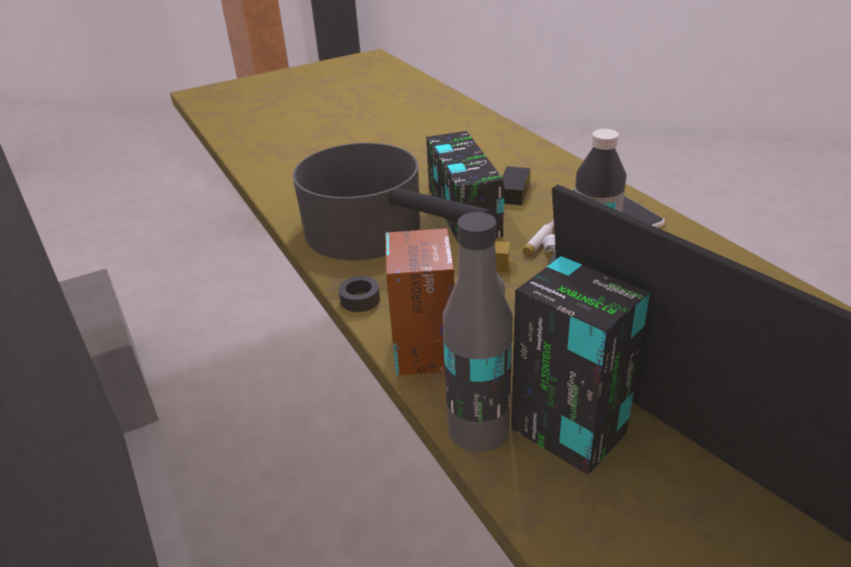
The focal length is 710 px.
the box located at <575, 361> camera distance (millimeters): 575
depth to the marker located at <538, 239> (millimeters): 938
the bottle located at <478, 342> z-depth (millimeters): 584
